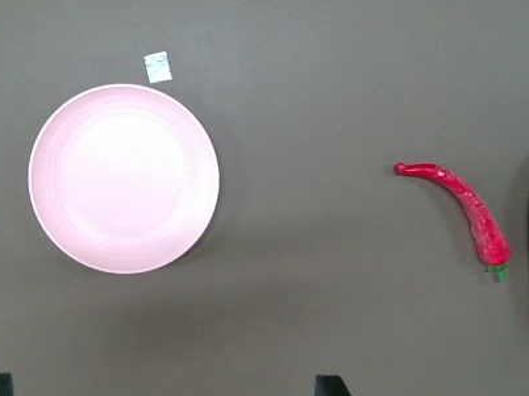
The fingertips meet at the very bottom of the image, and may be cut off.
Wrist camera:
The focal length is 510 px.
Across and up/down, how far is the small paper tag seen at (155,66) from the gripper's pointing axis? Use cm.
3.5 centimetres to the left and 16.4 centimetres up
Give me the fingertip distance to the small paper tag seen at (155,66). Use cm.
about 42.7 centimetres
